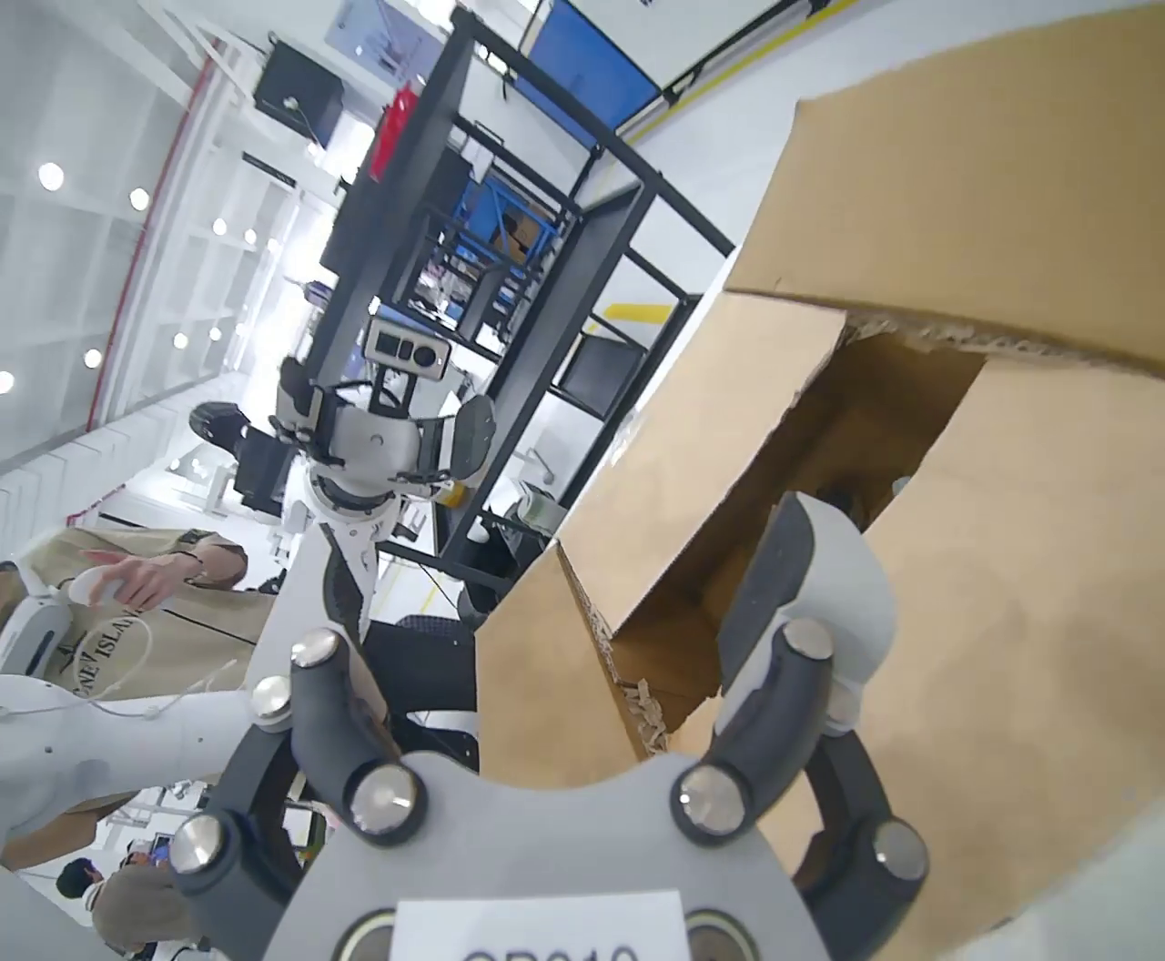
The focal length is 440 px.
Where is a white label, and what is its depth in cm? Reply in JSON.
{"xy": [604, 925], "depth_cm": 4.7}
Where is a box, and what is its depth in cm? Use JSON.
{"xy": [1013, 725], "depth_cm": 11.2}
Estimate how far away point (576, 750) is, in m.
0.250
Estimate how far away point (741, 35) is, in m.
2.101
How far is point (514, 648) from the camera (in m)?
0.351
